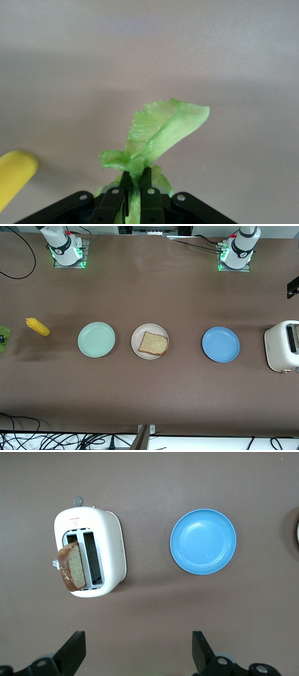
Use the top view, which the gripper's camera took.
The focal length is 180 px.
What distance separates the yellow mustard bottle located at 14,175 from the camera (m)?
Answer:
Somewhere near 0.22m.
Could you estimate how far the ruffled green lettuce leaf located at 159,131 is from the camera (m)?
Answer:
It's 0.15m away.
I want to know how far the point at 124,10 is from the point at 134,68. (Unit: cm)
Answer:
roughly 6cm
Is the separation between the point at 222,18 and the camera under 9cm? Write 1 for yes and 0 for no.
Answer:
0
